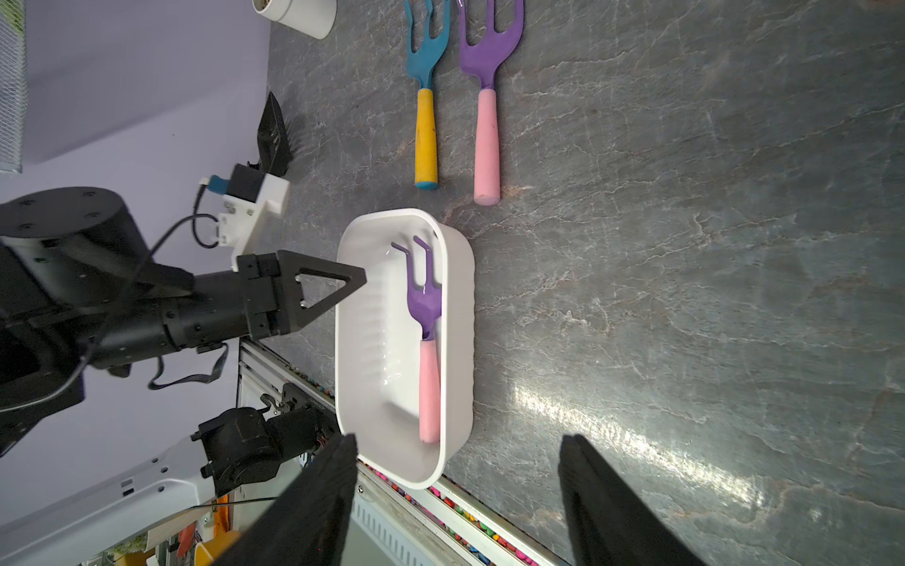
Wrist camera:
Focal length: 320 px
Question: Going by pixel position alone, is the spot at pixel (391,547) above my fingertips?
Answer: No.

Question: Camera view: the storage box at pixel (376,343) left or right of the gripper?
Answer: Hmm, left.

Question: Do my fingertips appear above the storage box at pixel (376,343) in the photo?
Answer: No.

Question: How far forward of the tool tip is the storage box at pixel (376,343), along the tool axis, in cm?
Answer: The storage box at pixel (376,343) is 25 centimeters ahead.

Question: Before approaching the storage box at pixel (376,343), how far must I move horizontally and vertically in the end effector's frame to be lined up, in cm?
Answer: Aligning the claw with the storage box at pixel (376,343) in the gripper's frame takes 10 centimeters left and 16 centimeters down.

